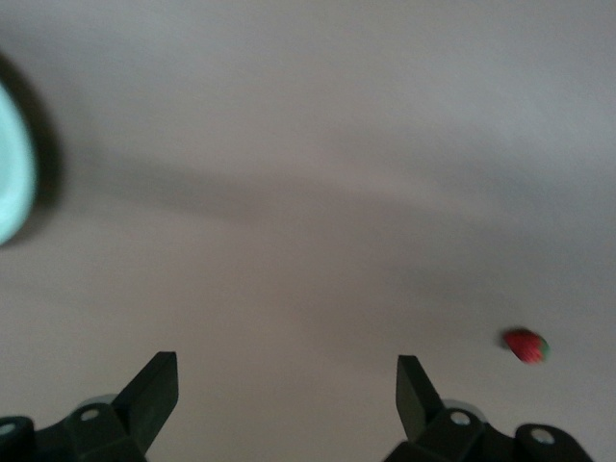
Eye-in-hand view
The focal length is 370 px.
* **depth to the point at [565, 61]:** 29.3 cm
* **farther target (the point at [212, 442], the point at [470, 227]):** the point at [212, 442]
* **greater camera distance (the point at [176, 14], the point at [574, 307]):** the point at [574, 307]
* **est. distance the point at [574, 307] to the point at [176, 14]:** 45.5 cm
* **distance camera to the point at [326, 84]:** 29.9 cm
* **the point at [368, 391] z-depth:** 42.0 cm
